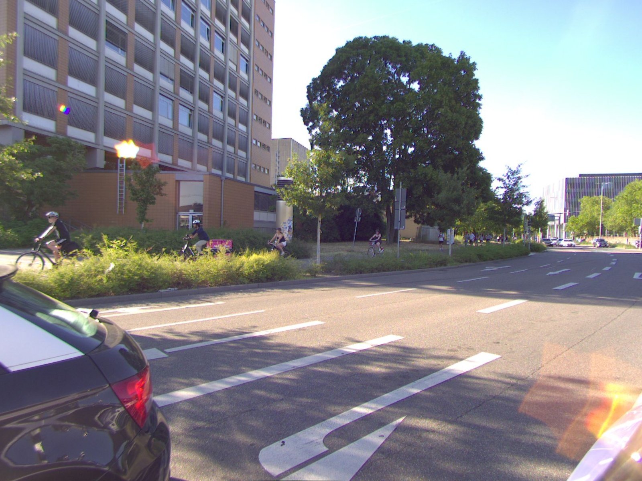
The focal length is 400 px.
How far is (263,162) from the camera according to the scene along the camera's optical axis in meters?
62.9

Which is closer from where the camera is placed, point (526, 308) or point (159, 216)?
point (526, 308)

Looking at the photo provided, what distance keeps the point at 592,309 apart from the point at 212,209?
73.4ft

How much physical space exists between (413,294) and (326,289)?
7.78ft

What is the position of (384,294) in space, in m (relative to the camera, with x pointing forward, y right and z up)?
(10.51, 1.65, -1.36)

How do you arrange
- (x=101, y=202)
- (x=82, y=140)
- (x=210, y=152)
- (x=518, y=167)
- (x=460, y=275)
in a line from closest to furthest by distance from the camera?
(x=460, y=275) → (x=101, y=202) → (x=82, y=140) → (x=518, y=167) → (x=210, y=152)

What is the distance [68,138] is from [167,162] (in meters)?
14.6

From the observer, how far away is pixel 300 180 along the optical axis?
46.5 ft

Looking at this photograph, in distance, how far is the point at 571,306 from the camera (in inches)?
362

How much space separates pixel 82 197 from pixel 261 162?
119ft

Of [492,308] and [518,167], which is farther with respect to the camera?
[518,167]

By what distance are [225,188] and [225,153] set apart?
81.1 ft

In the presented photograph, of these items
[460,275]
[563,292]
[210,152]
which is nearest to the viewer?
[563,292]

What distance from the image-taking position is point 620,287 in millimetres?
12922

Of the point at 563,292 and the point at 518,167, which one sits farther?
the point at 518,167

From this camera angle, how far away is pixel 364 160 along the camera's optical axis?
36.8 metres

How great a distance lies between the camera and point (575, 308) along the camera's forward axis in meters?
8.81

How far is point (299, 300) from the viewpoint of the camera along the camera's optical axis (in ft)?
30.2

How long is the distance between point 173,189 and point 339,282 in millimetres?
17814

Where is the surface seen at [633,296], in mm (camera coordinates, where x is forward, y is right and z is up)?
(10744, 7986, -1388)

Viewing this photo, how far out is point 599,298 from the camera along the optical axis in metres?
10.5

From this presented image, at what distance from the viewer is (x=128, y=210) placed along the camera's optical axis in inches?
1070

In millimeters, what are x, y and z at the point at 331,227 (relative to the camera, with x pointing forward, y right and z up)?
(42581, 1025, 1342)
